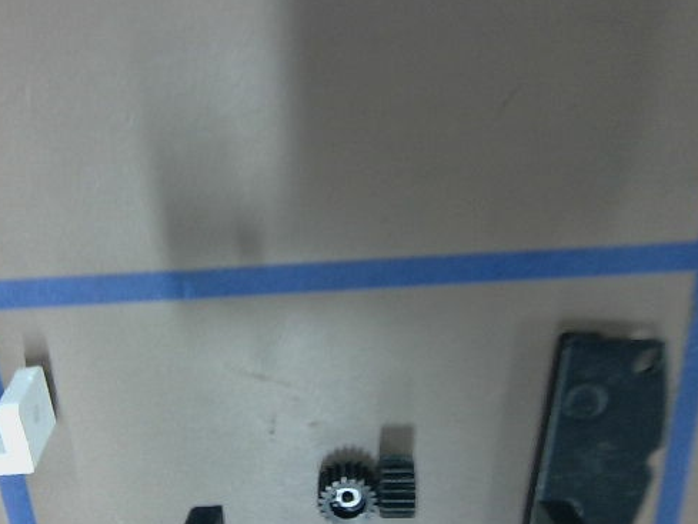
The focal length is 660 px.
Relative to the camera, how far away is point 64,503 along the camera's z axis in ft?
0.76

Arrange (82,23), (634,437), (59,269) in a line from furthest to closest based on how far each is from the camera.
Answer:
(634,437), (59,269), (82,23)

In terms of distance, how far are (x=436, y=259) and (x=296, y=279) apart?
45 millimetres

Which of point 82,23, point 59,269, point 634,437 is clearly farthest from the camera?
point 634,437

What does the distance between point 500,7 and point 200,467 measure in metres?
0.18

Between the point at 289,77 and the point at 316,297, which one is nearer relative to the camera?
the point at 289,77

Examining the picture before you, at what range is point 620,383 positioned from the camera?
0.722 feet

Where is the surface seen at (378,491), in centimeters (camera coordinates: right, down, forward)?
(1.0, 8.0, 22.8)

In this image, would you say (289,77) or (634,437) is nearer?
(289,77)

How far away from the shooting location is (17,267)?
8.09 inches

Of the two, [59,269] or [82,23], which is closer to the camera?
[82,23]

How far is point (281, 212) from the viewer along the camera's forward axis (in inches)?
8.09

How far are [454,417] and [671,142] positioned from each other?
0.11m

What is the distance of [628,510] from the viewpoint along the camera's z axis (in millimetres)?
236

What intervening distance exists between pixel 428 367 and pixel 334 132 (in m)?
0.09

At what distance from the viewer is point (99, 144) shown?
196mm

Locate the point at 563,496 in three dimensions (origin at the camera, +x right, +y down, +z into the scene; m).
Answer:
(0.075, 0.083, 0.232)

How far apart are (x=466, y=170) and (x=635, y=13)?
6.3 centimetres

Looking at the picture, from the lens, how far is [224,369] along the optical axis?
0.22 metres

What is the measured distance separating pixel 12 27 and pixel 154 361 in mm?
108

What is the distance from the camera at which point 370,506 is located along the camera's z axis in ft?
0.76

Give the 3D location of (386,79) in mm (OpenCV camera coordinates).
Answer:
(11, -53, 195)

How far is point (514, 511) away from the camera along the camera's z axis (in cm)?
24.6
